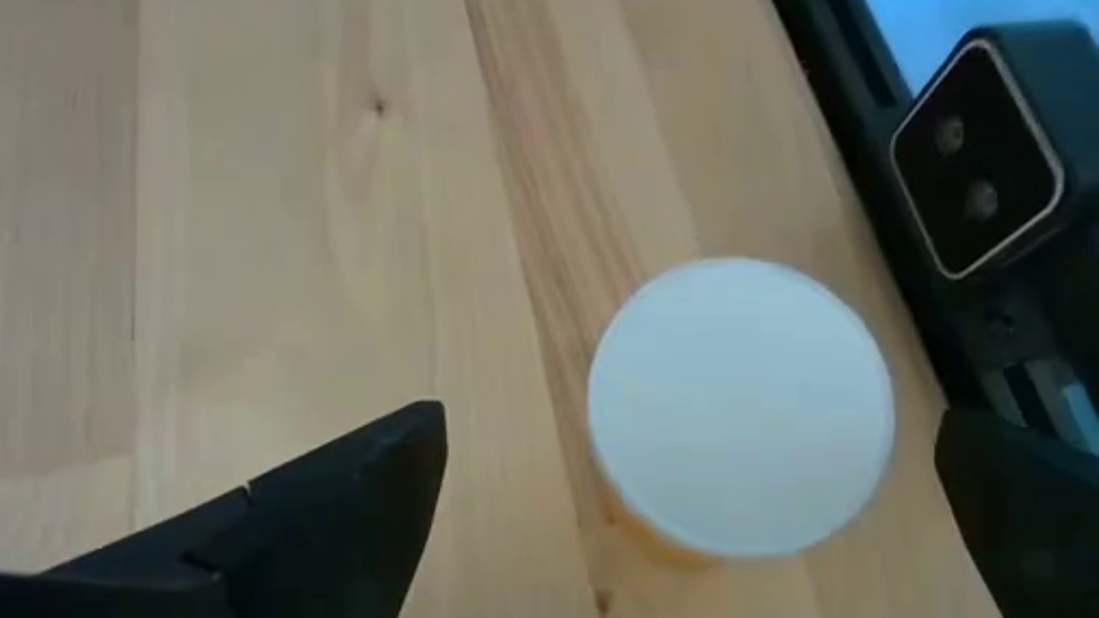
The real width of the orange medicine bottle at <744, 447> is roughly 4.8 cm.
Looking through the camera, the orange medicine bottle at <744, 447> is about 10.7 cm away.
